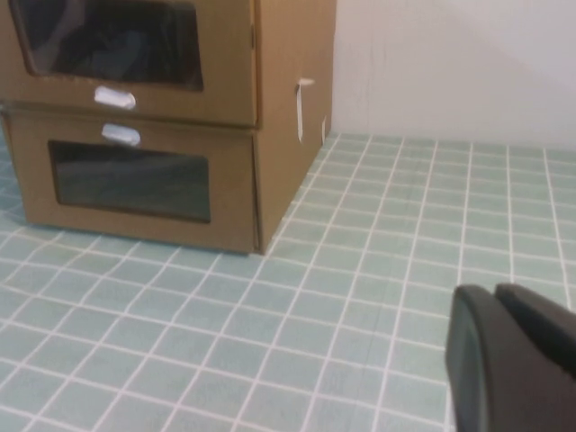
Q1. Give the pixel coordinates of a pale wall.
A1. (450, 63)

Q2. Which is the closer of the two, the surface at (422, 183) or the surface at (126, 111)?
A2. the surface at (126, 111)

